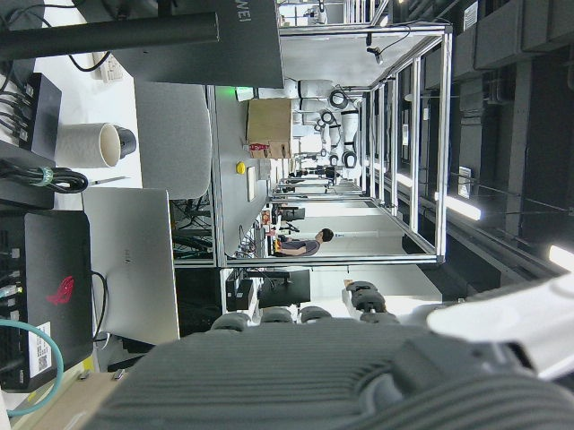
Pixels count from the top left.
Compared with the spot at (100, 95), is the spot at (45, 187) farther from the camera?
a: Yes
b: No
b: No
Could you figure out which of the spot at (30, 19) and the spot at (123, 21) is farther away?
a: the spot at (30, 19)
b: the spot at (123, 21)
a: the spot at (30, 19)
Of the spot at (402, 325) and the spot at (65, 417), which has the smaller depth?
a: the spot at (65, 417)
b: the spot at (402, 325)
b: the spot at (402, 325)
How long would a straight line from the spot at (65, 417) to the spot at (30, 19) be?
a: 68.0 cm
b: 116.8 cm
a: 68.0 cm
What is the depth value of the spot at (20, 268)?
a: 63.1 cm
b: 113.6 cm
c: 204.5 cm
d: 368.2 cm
a: 63.1 cm
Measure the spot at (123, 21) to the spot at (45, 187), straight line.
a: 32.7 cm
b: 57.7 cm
a: 32.7 cm
